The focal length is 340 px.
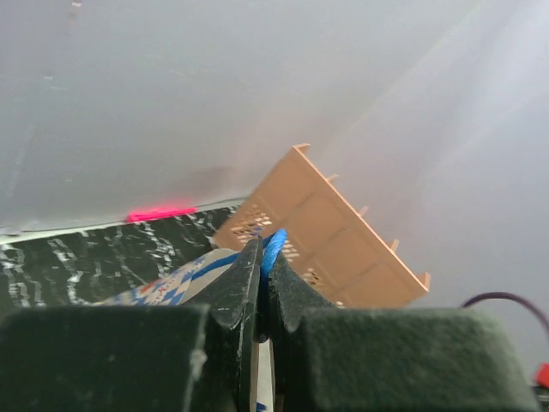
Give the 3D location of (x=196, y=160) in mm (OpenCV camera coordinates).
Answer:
(-134, -89, 634)

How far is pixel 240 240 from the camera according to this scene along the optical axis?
26.93 inches

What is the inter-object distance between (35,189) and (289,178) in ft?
1.253

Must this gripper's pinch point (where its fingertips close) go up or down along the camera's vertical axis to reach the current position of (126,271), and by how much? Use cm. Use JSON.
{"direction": "down", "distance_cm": 8.3}

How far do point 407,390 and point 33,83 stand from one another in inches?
16.72

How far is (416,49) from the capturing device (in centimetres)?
82.6

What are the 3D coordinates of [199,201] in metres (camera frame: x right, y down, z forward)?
(-0.156, -0.016, 0.764)

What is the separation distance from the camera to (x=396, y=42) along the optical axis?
2.475ft

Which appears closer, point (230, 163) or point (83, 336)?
point (83, 336)

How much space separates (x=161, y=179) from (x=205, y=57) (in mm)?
239

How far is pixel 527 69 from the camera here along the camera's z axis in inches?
28.51

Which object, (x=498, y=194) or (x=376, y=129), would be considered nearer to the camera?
(x=498, y=194)

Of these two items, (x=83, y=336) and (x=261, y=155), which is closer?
(x=83, y=336)

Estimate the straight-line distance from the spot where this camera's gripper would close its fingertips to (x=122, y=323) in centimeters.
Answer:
11.8

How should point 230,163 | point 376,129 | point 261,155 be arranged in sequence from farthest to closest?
point 376,129
point 261,155
point 230,163

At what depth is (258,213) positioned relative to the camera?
0.648 metres

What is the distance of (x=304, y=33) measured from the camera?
0.547m

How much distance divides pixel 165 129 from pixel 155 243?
0.705ft

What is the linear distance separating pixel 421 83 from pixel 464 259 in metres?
0.457

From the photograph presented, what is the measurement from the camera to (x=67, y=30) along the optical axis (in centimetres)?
32.2

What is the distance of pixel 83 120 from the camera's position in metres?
0.409

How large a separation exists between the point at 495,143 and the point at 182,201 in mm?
723

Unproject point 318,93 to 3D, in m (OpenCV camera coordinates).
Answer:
(0.110, -0.250, 0.728)

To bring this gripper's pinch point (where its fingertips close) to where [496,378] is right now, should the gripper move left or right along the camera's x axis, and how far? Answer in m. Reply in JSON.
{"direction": "right", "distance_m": 0.022}

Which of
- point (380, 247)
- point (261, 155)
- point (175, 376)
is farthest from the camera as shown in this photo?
point (261, 155)

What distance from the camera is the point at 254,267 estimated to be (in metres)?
0.111

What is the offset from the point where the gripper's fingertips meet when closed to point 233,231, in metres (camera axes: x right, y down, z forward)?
(-0.068, 0.028, 0.536)
